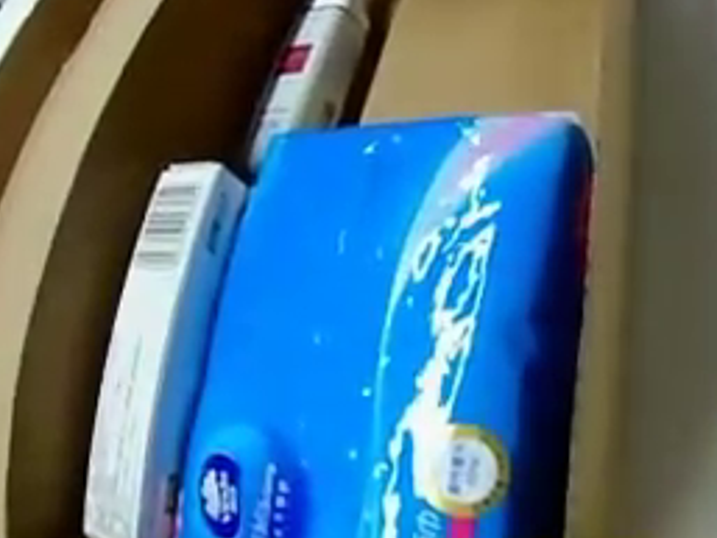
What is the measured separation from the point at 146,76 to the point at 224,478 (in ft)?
0.430

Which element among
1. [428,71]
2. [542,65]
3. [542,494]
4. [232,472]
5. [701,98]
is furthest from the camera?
[428,71]

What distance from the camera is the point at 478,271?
0.418ft

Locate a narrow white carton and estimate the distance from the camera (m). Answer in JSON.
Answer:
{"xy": [163, 355], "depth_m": 0.159}

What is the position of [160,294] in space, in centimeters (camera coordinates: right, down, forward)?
(-5.9, 0.7, 16.6)

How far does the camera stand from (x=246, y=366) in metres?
0.150

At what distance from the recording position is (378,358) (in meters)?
0.130

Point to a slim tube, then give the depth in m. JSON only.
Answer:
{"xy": [316, 48], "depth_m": 0.229}

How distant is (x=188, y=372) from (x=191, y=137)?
0.087m

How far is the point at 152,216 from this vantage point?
18.1 cm

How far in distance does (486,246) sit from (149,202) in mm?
121

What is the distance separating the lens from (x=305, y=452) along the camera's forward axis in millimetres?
131

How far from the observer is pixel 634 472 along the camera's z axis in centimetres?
14.7

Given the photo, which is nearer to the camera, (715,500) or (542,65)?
(715,500)

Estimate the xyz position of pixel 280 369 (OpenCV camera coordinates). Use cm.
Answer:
(-2.0, 2.4, 14.4)

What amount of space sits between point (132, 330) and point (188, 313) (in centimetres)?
2.0

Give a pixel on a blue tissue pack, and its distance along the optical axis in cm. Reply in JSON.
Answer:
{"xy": [389, 366], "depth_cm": 12.8}

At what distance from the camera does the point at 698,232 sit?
163mm

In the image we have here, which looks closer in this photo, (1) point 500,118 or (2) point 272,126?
(1) point 500,118

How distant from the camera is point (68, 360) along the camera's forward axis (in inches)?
6.53
